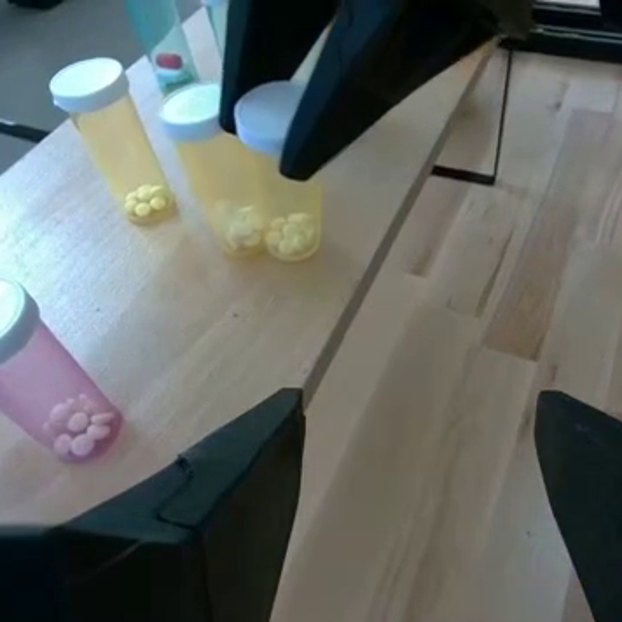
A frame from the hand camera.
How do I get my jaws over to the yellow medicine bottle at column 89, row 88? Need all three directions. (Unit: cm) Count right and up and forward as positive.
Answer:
(-11.4, 6.4, 11.9)
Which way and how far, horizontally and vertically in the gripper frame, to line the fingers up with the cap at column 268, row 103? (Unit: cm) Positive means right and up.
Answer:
(-4.2, 5.8)
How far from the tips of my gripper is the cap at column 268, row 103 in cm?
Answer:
10.4
